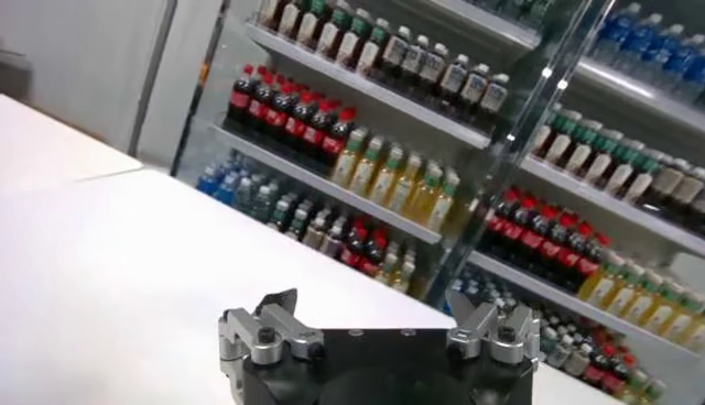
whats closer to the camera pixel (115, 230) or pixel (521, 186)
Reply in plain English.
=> Pixel (115, 230), it seems.
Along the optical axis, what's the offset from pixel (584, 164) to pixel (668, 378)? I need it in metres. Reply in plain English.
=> Pixel (668, 378) is 0.20m farther back.
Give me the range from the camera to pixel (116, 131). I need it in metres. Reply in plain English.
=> I'd say 1.99m.
